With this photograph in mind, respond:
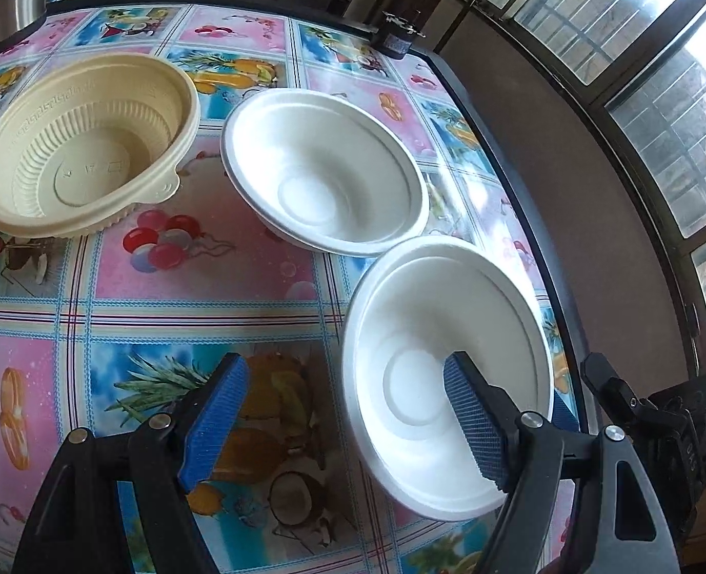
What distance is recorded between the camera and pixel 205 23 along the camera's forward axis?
24.5cm

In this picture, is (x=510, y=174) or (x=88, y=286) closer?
(x=88, y=286)

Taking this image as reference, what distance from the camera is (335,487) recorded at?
0.460 ft

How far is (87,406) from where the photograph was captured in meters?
0.100

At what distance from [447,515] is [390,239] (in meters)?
0.137

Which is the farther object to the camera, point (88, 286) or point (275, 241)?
point (275, 241)

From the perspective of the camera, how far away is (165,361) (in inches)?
5.04

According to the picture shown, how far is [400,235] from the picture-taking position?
165 millimetres

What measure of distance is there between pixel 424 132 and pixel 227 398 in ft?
1.026

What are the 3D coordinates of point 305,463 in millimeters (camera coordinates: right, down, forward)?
(-23, 88, 139)

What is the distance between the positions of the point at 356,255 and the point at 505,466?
0.108m

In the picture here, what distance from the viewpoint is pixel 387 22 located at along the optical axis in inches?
13.35

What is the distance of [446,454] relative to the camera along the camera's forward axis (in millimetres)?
164

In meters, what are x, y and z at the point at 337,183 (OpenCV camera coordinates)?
(-0.011, -0.073, 0.215)

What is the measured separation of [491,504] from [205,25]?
490mm

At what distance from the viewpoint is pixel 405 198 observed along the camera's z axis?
194mm

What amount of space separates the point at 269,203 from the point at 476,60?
1.419m

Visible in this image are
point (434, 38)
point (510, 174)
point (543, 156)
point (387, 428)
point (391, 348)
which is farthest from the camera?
point (434, 38)

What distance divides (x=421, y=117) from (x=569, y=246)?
89.8 centimetres

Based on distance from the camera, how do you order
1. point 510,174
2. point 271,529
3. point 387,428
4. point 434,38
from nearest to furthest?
point 271,529, point 387,428, point 510,174, point 434,38

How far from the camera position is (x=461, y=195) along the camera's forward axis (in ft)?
0.916

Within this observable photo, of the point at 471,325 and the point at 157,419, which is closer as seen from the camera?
the point at 157,419

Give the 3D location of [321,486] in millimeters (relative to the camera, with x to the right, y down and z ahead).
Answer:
(-15, 101, 137)
